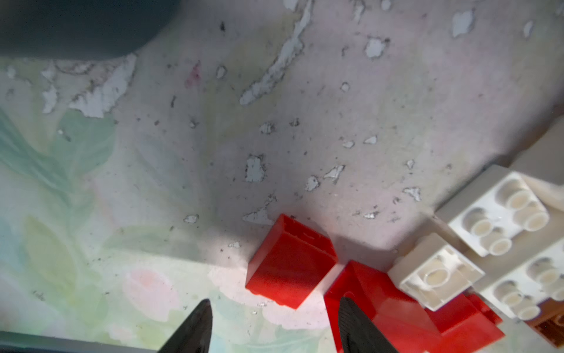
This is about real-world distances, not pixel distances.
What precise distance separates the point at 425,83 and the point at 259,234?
0.095 m

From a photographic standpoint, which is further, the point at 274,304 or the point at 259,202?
the point at 274,304

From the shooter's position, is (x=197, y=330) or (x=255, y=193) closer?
(x=197, y=330)

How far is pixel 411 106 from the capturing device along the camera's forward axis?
8.1 centimetres

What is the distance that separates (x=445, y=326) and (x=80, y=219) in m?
0.207

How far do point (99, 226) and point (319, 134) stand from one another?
11.9 centimetres

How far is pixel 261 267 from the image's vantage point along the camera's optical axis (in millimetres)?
94

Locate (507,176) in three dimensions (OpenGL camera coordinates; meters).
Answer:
(0.099, 0.007, -0.083)

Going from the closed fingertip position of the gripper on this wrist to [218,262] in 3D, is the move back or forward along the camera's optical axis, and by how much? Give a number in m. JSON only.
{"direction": "forward", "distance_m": 0.019}

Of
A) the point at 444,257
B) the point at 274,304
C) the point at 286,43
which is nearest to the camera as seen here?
the point at 286,43

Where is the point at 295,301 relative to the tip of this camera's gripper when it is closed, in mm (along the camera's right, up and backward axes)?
(11, -2, -8)

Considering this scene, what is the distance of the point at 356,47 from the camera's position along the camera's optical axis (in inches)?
2.86

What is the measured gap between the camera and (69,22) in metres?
0.065

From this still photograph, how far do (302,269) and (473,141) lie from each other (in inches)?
3.62

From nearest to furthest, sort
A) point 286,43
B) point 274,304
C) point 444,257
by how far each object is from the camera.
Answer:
point 286,43 < point 444,257 < point 274,304

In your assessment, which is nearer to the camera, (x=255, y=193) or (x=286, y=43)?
(x=286, y=43)

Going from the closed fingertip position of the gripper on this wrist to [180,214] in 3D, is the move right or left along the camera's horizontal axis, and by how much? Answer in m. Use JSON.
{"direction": "left", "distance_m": 0.047}

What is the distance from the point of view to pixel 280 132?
8.5cm

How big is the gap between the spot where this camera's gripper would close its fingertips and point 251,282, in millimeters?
15

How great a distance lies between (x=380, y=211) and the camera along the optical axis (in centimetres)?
10.0

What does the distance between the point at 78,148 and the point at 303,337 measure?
0.166 meters

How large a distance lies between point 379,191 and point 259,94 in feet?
0.228

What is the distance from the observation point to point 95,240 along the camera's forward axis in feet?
0.351

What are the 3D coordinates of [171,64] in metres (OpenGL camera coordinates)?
(-0.039, 0.045, -0.075)

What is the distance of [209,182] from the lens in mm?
94

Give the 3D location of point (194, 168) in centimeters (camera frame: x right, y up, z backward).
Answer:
(-3.7, 1.0, -9.1)

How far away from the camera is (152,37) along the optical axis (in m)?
0.071
